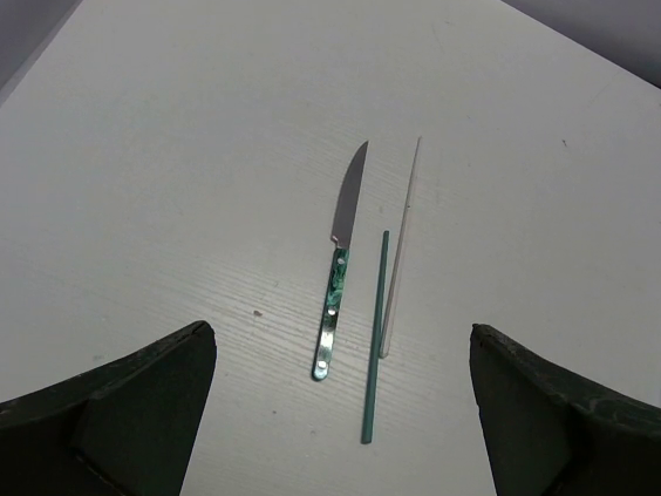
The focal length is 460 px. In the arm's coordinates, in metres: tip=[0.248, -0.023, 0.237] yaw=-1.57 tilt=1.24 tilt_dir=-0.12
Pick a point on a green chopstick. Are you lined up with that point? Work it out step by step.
Green chopstick: at (367, 435)
Spot straight below the gripper: (257, 398)
Gap right in the picture: about 0.089 m
Gap up in the picture: about -0.027 m
Picture right, in the arm's axes = (cos(yaw), sin(yaw)) = (cos(-1.57), sin(-1.57)) = (0.001, -1.000)
Picture up, in the arm's axes = (-sin(yaw), cos(yaw)) = (1.000, 0.001)
Move = gap right * picture right + gap up * picture up = 0.089 * (0.001, -1.000) + (-0.027) * (1.000, 0.001) = (-0.027, -0.089) m
Goal = tip + move = (0.248, -0.023) + (-0.027, -0.089) = (0.221, -0.112) m
Distance to move = sqrt((-0.027)^2 + (-0.089)^2) = 0.093 m
Lined up (within 0.02 m)? 0.093 >= 0.02, so no
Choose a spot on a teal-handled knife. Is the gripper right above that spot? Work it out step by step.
Teal-handled knife: at (343, 224)
Spot straight below the gripper: (257, 398)
Gap right in the picture: about 0.066 m
Gap up in the picture: about 0.155 m
Picture right, in the arm's axes = (cos(yaw), sin(yaw)) = (cos(-1.57), sin(-1.57)) = (0.001, -1.000)
Picture up, in the arm's axes = (-sin(yaw), cos(yaw)) = (1.000, 0.001)
Move = gap right * picture right + gap up * picture up = 0.066 * (0.001, -1.000) + 0.155 * (1.000, 0.001) = (0.155, -0.066) m
Goal = tip + move = (0.248, -0.023) + (0.155, -0.066) = (0.403, -0.089) m
Distance to move = sqrt(0.155^2 + (-0.066)^2) = 0.168 m
Lined up (within 0.02 m)? 0.168 >= 0.02, so no
